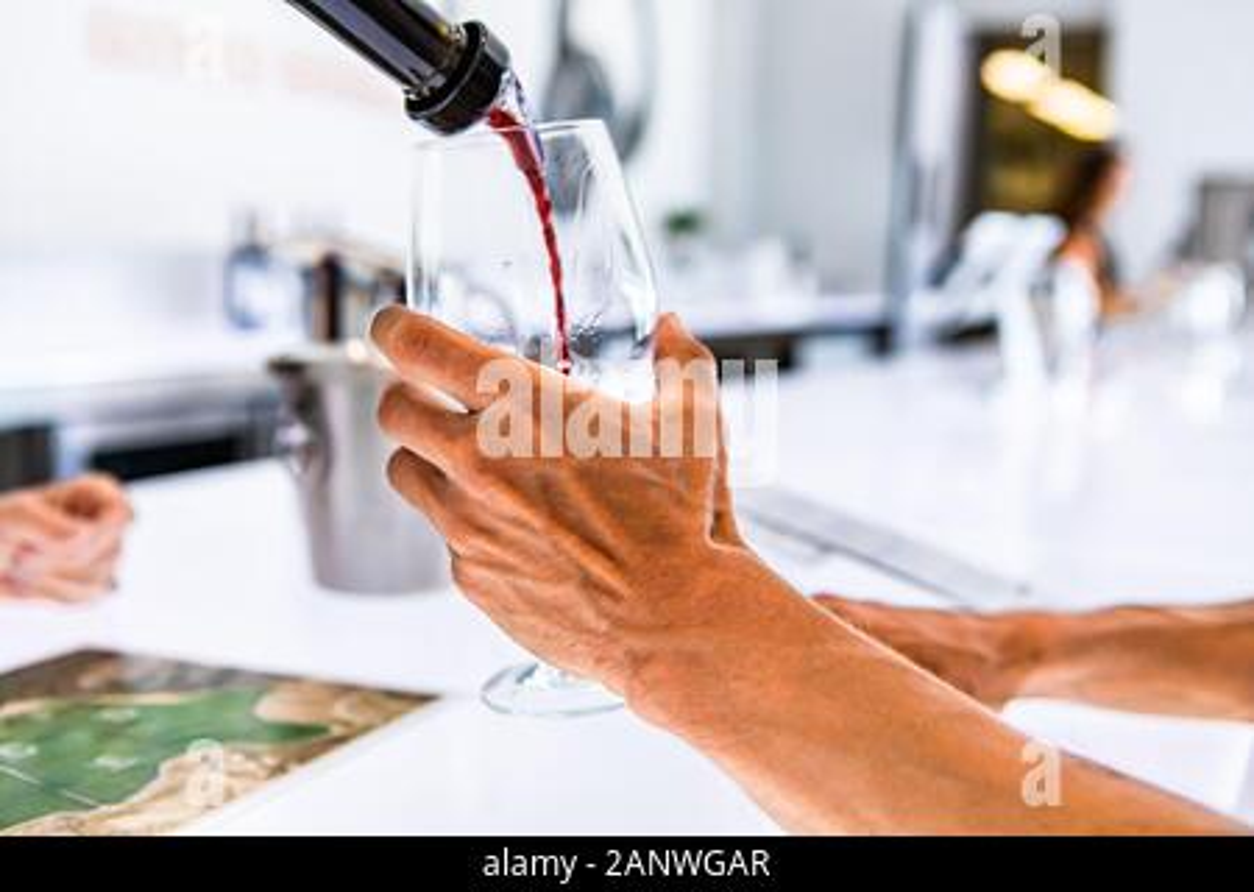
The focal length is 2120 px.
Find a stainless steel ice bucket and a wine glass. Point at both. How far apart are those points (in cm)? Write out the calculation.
Stainless steel ice bucket: at (352, 478), depth ~ 124.5 cm
Wine glass: at (539, 288), depth ~ 87.1 cm
Gap in the image plane ~ 15.1 cm
Depth gap = 124.5 - 87.1 = 37.4 cm
Distance = sqrt(gap in the image plane**2 + depth gap**2) = sqrt(15.1**2 + 37.4**2) = 40.3 cm
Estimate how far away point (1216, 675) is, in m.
1.033
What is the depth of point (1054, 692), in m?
1.041
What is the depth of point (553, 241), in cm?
86.2
